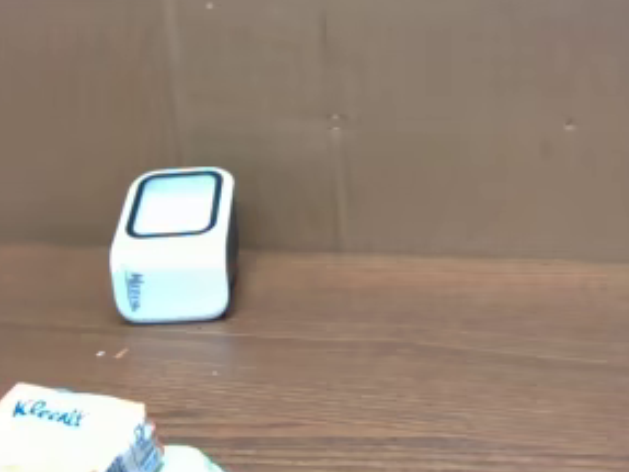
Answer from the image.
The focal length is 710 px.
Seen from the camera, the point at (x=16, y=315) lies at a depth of 59.0 centimeters.
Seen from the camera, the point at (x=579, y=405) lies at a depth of 41.9 centimeters.
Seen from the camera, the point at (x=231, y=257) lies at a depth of 58.0 centimeters.
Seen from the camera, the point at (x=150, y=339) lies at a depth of 53.5 centimeters.
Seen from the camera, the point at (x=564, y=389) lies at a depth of 43.4 centimeters.
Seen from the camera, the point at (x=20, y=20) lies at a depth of 66.8 centimeters.
